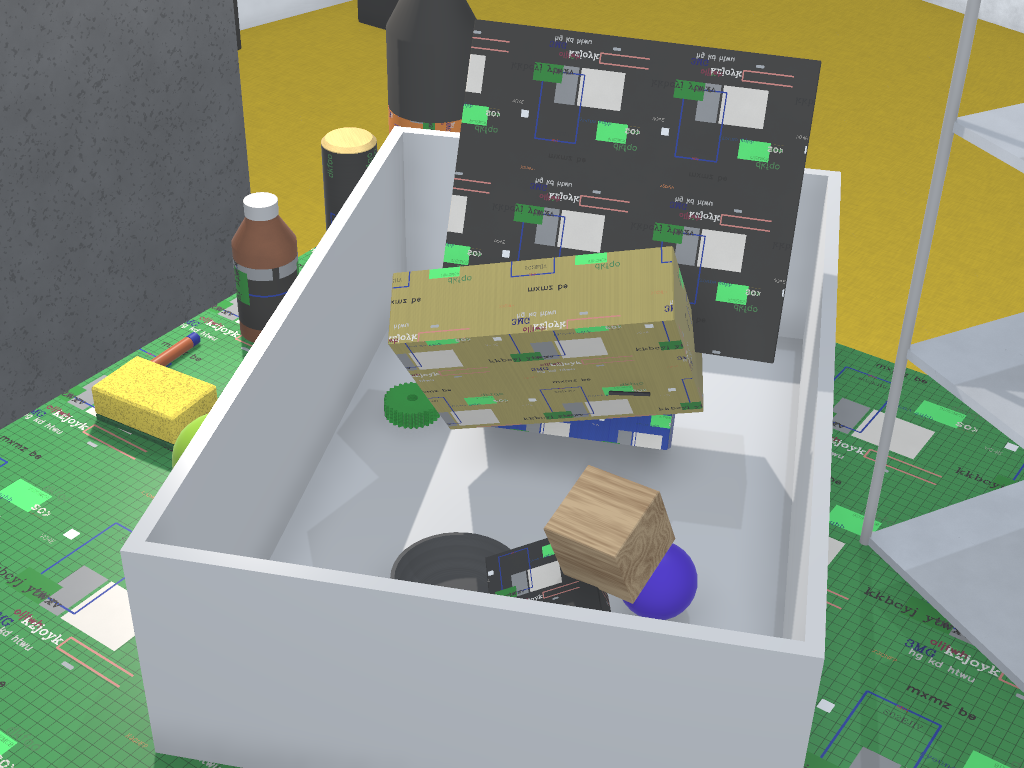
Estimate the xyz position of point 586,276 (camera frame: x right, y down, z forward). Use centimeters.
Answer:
(5.2, -7.5, 101.2)

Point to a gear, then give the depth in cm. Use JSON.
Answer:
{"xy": [409, 407], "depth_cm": 122.4}

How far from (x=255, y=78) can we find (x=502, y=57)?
116.38 inches

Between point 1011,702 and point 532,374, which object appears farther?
point 532,374

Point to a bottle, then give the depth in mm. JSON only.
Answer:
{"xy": [262, 262], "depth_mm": 1284}

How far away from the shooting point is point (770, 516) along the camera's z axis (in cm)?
113.8

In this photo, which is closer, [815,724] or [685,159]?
[815,724]

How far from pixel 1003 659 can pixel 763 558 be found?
18.5 centimetres

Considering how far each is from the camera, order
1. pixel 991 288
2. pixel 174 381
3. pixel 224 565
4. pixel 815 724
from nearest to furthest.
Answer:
pixel 224 565 → pixel 815 724 → pixel 174 381 → pixel 991 288

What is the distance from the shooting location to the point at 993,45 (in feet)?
13.796

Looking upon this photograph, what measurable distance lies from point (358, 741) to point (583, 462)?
1.215 feet

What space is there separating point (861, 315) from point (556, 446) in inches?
74.25

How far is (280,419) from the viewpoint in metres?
1.068

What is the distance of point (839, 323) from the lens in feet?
9.621

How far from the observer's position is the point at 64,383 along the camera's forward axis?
1620mm

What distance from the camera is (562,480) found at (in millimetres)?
1170

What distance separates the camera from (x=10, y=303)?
1517mm

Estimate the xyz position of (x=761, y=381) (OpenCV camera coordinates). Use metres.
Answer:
(0.221, -0.002, 1.293)

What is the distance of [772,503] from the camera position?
1.151 meters
